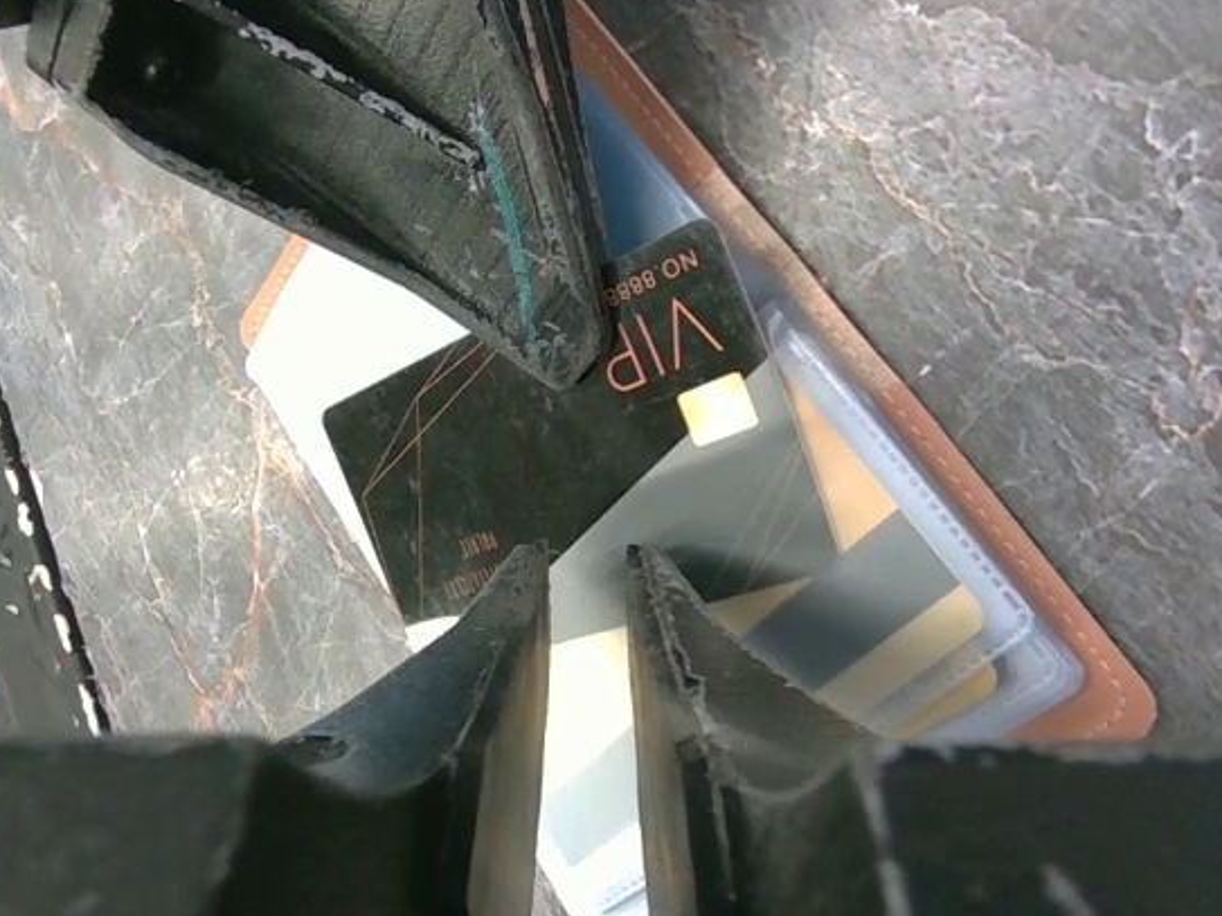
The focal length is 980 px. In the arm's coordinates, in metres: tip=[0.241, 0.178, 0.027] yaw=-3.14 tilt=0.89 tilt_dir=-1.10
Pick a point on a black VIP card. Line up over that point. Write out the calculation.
Black VIP card: pixel (487, 462)
Spot straight below the gripper: (609, 556)
Error right in the picture ≈ -0.023 m
Error up in the picture ≈ 0.014 m
Picture right, in the arm's axes = (cos(yaw), sin(yaw)) = (cos(-3.14), sin(-3.14)) = (-1.000, -0.002)
Picture up, in the arm's axes = (-sin(yaw), cos(yaw)) = (0.002, -1.000)
Move = error right * picture right + error up * picture up = -0.023 * (-1.000, -0.002) + 0.014 * (0.002, -1.000) = (0.023, -0.014) m
Target = tip + move = (0.241, 0.178) + (0.023, -0.014) = (0.264, 0.164) m
Length of the move = sqrt(0.023^2 + (-0.014)^2) = 0.027 m
Lined up before the move (within 0.02 m)? 0.027 >= 0.02, so no
